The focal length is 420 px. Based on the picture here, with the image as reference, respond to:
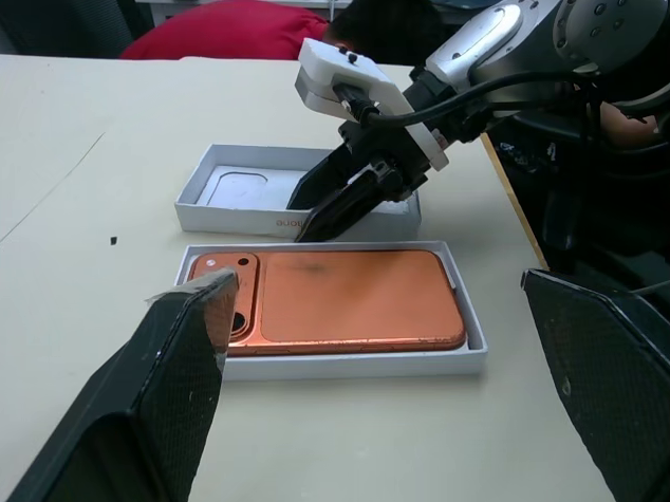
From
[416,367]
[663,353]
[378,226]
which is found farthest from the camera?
[378,226]

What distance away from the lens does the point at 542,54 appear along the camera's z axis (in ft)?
0.757

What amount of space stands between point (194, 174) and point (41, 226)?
0.404 feet

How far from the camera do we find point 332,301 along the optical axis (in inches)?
9.52

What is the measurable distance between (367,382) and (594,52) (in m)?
0.208

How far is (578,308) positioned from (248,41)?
903 mm

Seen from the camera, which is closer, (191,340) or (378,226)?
(191,340)

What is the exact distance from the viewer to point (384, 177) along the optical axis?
0.857 feet

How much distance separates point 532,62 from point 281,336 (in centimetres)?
20.8

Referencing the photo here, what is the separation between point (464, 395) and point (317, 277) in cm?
10.6

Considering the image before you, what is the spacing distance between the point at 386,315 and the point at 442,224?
0.118m

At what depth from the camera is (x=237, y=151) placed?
1.255 ft

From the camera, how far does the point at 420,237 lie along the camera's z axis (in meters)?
0.311

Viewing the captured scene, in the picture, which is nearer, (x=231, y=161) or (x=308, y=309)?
(x=308, y=309)

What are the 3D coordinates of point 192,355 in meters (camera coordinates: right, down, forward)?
(-0.025, 0.018, 0.072)

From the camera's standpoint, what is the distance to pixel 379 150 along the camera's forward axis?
0.265m

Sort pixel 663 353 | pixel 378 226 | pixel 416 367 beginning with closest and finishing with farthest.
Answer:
pixel 663 353, pixel 416 367, pixel 378 226

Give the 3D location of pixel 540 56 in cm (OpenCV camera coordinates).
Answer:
(11.5, -10.9, 23.2)

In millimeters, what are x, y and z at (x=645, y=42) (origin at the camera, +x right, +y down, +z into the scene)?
(151, -102, 201)

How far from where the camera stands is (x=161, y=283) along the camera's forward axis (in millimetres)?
275

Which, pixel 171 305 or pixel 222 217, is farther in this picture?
pixel 222 217

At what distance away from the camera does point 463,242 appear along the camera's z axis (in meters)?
0.308

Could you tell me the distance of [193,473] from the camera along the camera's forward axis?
7.4 centimetres
